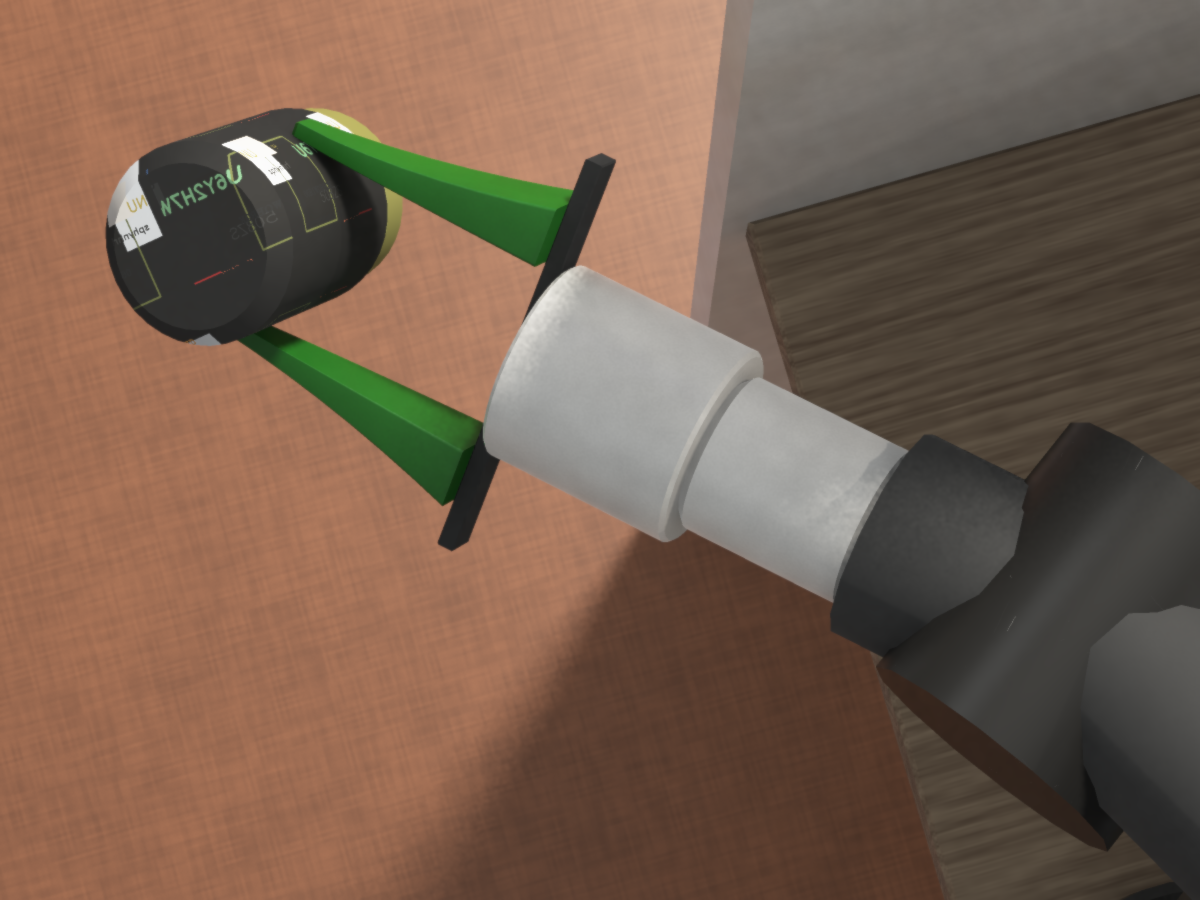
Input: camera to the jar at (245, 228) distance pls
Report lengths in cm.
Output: Approx. 133 centimetres.
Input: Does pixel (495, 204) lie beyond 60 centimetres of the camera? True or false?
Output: True.
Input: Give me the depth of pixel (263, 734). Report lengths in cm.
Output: Approx. 238 centimetres.
